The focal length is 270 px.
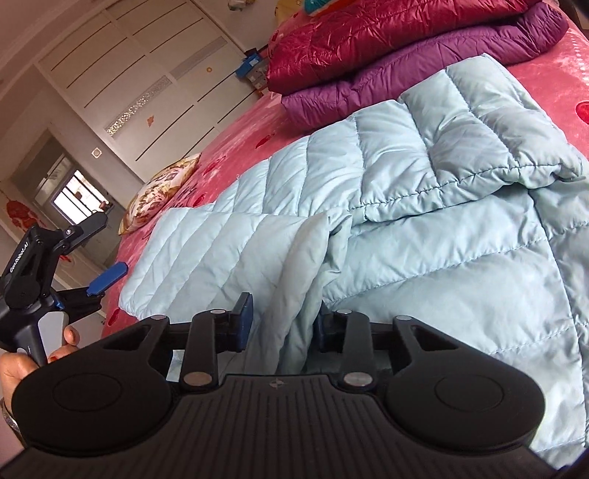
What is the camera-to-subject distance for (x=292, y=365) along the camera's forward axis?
0.112 metres

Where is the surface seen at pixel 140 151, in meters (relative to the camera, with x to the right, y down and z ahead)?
(-1.244, -0.734, 2.028)

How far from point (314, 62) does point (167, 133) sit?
221.2cm

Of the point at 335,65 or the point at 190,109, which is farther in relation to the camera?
the point at 190,109

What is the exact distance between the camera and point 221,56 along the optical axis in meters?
2.264

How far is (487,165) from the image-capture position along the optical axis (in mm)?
112

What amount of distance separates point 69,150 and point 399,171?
3015mm

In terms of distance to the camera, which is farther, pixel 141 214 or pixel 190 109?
pixel 190 109

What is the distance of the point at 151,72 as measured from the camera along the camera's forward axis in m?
1.933

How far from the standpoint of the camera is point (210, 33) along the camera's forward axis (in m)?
2.139

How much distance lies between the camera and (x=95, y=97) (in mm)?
1706

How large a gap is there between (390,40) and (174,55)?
2.565m

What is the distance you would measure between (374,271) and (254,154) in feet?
1.437

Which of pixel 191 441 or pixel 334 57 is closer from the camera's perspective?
pixel 191 441

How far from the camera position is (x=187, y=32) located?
201.7cm

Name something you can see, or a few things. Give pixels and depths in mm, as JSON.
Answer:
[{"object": "light blue quilted jacket", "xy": [423, 177], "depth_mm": 143}]

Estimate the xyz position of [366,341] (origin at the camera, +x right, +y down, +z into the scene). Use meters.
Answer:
(0.025, 0.032, 0.076)

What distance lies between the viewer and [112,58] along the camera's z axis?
1.693 m
